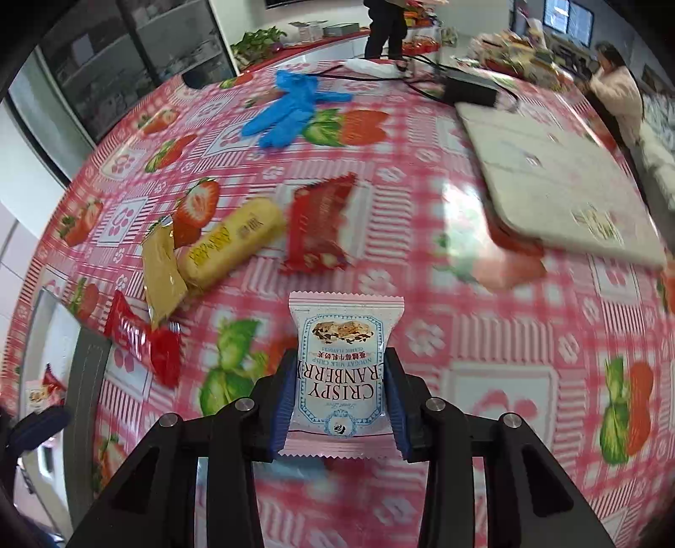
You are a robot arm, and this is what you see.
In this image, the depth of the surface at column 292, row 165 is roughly 7.9 in.
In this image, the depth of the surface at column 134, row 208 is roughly 8.9 in.
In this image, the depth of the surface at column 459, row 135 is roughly 7.8 in.
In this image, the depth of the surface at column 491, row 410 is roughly 4.2 in.
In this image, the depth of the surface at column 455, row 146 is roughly 7.5 in.
